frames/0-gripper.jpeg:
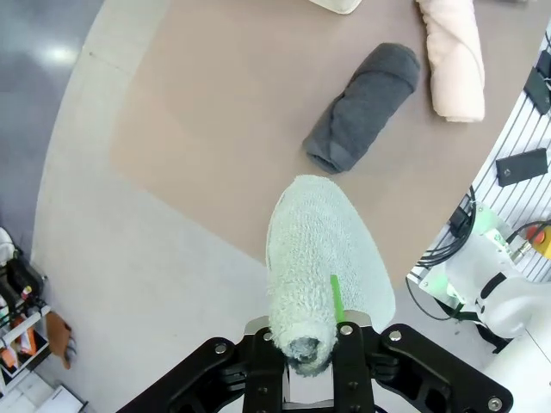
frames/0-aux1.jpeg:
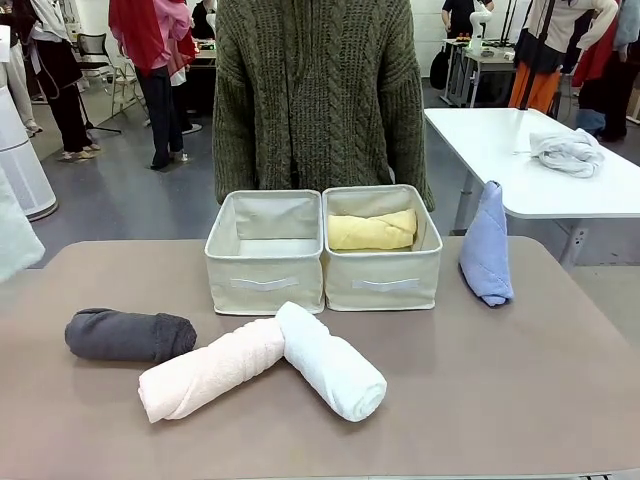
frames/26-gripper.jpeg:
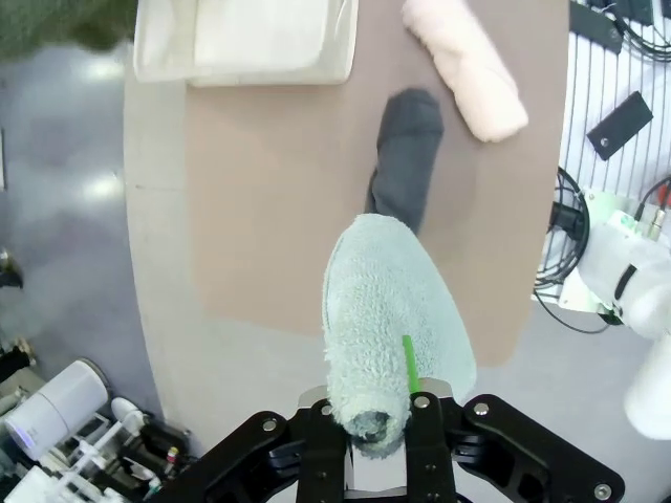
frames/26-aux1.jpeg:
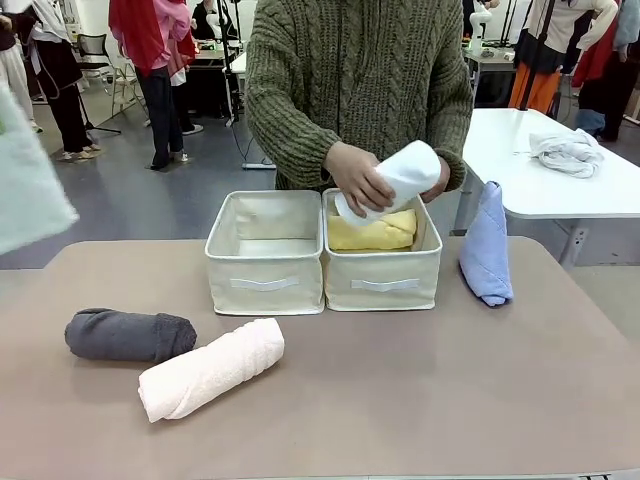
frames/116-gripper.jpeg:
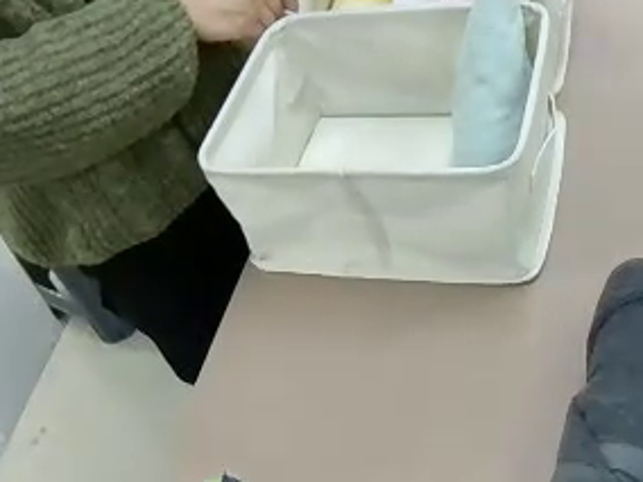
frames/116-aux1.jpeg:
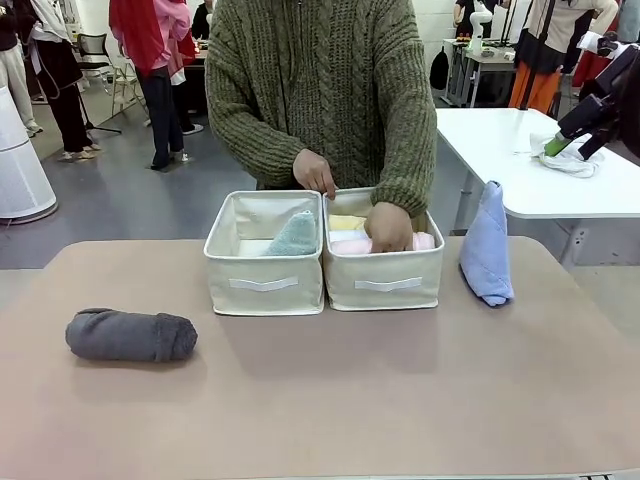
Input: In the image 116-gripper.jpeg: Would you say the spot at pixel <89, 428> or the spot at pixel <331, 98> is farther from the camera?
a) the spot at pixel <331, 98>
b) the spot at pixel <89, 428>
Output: b) the spot at pixel <89, 428>
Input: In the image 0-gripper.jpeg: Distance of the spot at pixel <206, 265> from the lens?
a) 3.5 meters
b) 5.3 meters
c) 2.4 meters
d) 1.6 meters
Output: d) 1.6 meters
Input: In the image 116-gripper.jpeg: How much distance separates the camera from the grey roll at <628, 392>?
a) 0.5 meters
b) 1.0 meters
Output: a) 0.5 meters
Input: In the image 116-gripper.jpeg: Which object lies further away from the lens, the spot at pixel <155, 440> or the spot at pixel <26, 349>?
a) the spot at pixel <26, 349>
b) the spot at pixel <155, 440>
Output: a) the spot at pixel <26, 349>
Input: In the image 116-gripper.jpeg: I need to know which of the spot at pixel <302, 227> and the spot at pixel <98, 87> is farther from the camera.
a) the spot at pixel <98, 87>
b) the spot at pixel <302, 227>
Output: b) the spot at pixel <302, 227>
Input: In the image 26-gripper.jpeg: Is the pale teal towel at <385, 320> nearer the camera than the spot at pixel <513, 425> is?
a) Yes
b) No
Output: b) No
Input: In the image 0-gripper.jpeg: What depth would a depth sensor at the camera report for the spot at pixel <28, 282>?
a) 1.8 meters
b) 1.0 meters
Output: a) 1.8 meters
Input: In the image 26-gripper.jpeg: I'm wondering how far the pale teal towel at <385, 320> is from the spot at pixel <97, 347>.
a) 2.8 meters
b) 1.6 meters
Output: a) 2.8 meters
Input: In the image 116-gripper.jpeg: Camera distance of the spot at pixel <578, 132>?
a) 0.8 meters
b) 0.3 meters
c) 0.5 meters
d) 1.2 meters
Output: a) 0.8 meters
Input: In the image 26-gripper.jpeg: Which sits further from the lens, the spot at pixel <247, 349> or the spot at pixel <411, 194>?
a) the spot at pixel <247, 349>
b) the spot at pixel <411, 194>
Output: a) the spot at pixel <247, 349>
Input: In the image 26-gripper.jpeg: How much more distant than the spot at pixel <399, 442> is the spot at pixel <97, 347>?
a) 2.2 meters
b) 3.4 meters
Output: a) 2.2 meters
